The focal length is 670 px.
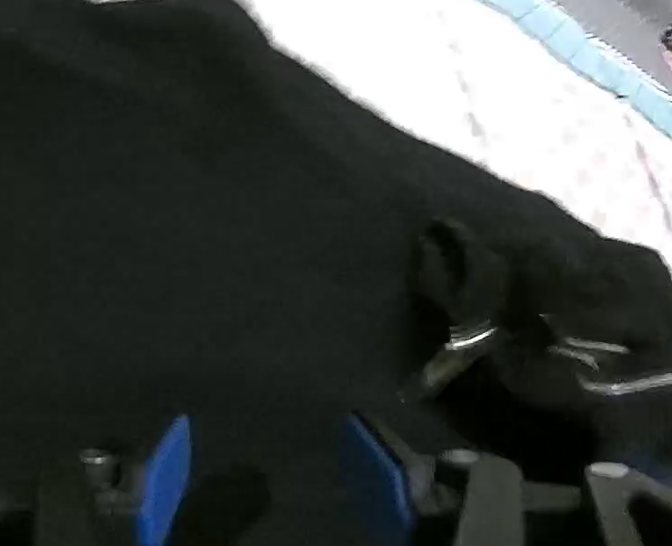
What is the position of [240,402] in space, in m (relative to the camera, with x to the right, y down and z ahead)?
(-0.028, 0.039, 0.198)

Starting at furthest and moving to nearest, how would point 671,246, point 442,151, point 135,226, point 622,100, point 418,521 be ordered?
point 622,100 → point 671,246 → point 442,151 → point 135,226 → point 418,521

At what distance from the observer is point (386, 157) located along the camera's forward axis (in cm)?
28.2

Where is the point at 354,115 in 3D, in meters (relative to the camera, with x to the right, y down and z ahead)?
(0.008, -0.068, 0.287)

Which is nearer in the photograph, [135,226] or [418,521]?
[418,521]

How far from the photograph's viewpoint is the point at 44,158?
0.634 ft

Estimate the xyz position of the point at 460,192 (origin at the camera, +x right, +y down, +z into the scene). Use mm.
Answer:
(57, -36, 302)

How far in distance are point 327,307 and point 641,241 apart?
29.7 centimetres

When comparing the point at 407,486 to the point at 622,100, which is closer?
the point at 407,486

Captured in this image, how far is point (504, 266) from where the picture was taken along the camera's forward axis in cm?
27.2

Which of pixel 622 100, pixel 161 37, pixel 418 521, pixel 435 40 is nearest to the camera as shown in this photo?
pixel 418 521

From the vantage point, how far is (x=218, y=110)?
238 millimetres

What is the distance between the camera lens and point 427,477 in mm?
106

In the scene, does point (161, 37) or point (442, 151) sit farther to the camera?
point (442, 151)

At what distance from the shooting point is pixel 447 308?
0.248 meters

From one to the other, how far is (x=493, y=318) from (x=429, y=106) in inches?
5.92

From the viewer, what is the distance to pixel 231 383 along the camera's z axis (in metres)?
0.199

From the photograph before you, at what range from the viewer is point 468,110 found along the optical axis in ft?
1.218

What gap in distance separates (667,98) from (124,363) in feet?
2.202

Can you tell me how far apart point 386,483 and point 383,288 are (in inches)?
5.55

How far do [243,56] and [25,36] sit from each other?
0.281 feet

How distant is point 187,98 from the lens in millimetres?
233
